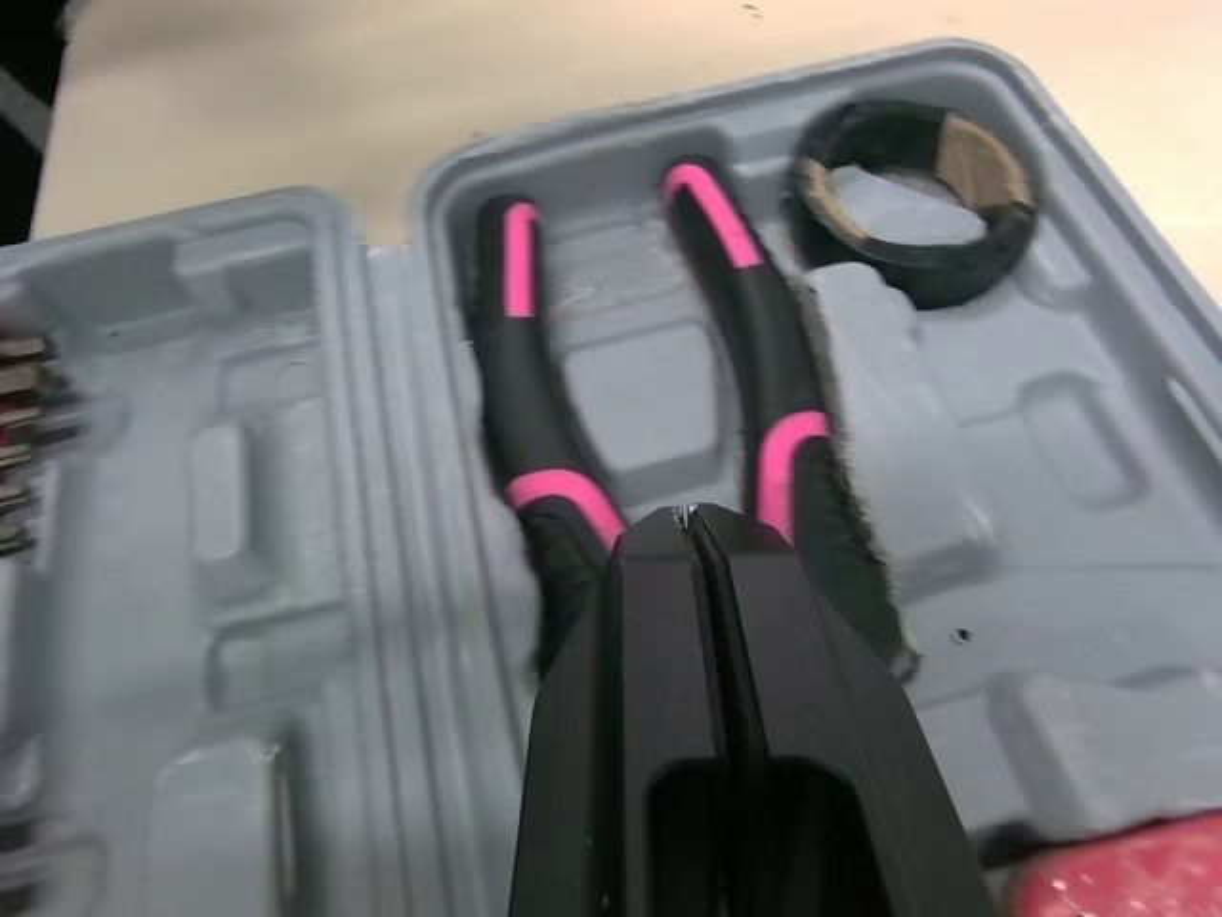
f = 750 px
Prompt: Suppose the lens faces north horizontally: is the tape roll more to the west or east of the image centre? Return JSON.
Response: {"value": "east"}

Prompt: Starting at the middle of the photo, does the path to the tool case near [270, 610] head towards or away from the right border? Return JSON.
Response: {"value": "away from"}

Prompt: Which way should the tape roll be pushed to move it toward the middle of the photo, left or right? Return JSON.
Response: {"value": "left"}

